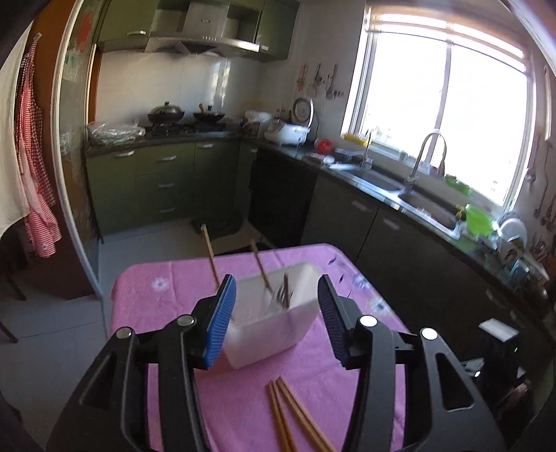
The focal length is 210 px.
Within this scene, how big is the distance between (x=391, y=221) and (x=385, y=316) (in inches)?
22.24

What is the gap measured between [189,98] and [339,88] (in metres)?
1.37

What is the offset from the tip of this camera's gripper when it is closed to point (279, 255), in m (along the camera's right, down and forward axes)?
(0.011, 0.038, 0.428)

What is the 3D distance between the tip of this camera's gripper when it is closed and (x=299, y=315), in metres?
0.15

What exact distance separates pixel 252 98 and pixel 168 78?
38.34 inches

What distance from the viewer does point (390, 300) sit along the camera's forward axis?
937mm

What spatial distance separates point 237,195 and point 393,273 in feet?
4.80

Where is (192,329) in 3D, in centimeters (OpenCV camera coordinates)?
(-3.2, 3.9, 7.2)

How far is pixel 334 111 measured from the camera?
154.1 cm

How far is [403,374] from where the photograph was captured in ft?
0.95

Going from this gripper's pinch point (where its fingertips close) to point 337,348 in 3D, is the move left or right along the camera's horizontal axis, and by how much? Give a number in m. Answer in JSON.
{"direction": "right", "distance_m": 0.025}

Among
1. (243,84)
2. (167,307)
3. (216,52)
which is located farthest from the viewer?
(243,84)

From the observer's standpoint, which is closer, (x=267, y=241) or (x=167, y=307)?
(x=167, y=307)

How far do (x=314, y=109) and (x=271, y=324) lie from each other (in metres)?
1.88

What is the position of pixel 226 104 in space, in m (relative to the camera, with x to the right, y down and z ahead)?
(-0.520, -1.285, 1.925)

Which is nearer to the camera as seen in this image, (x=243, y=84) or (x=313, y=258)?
(x=313, y=258)

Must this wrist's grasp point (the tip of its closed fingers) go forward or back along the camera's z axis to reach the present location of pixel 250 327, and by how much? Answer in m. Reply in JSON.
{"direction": "forward", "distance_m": 0.083}

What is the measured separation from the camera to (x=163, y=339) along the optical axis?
0.206 ft

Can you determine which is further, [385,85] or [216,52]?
[216,52]

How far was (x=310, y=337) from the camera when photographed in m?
0.36

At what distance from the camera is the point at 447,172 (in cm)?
106.2

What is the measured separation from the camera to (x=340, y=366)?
1.021 feet

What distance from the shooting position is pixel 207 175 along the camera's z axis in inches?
66.59

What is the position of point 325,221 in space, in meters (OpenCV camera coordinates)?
(0.278, -0.037, 1.186)

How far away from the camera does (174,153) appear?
4.632ft

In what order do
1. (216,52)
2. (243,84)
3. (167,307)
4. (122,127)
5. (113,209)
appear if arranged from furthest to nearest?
(243,84), (216,52), (113,209), (122,127), (167,307)

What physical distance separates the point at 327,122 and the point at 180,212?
1472 millimetres
